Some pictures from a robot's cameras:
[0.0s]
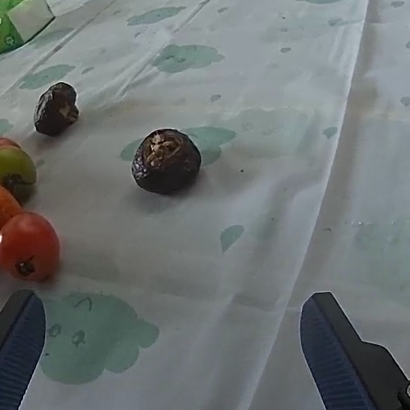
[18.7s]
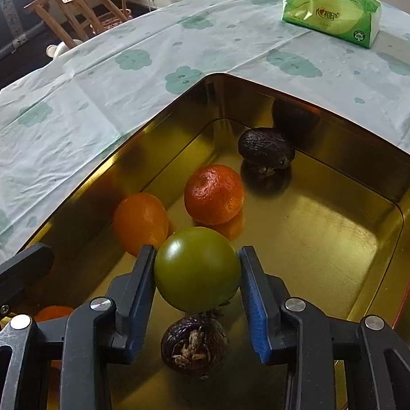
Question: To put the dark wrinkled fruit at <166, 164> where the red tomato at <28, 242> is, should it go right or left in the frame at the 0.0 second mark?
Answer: left

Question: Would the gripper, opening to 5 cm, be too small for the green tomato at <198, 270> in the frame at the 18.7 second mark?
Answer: no

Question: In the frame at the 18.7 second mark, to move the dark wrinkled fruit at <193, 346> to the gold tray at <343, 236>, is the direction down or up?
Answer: up

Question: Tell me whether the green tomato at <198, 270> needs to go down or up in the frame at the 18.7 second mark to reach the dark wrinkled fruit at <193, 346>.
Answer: down

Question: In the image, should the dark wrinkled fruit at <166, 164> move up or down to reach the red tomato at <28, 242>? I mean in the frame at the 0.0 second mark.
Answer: down

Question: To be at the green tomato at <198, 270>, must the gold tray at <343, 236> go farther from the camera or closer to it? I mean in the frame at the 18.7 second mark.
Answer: closer

